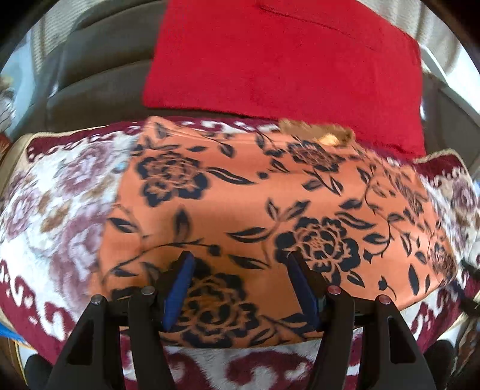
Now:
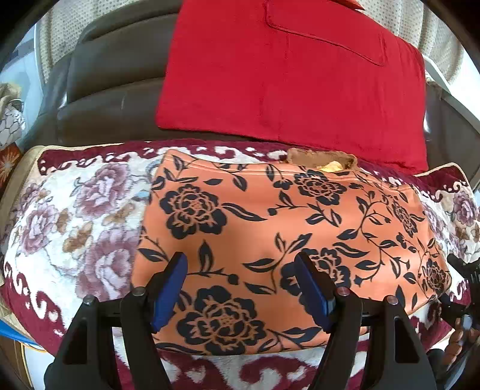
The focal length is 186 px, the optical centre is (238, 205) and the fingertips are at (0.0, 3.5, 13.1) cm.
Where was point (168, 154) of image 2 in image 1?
[150, 121]
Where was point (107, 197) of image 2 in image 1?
[88, 175]
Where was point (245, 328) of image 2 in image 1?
[232, 314]
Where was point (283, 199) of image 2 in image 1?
[276, 165]
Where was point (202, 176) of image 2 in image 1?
[185, 143]
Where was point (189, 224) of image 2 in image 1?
[165, 190]
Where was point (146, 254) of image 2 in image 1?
[115, 224]
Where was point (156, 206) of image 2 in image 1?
[132, 173]
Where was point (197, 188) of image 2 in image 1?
[179, 155]
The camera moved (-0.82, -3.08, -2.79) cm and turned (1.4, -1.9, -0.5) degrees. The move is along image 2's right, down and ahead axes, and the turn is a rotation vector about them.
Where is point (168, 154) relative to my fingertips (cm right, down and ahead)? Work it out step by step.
Match in image 1: (150, 121)
Lens distortion: too large to triangulate
Estimated depth ≈ 22.9 cm
Right of the camera ≈ -9.3 cm
Down from the camera ≈ -6.7 cm
From the fingertips = (right, down, depth) - fingertips = (-9.3, -6.7, 22.9) - (0.0, 3.5, 13.1) = (-9.3, -10.2, 9.8) cm
Between the fingers? no
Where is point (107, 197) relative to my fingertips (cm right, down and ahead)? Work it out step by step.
Match in image 1: (88, 175)
Lens distortion: too large to triangulate
Estimated depth ≈ 24.6 cm
Right of the camera ≈ -21.1 cm
Down from the camera ≈ -1.2 cm
From the fingertips = (right, down, depth) - fingertips = (-21.1, -1.2, 24.6) - (0.0, 3.5, 13.1) = (-21.1, -4.7, 11.5) cm
Between the fingers? no
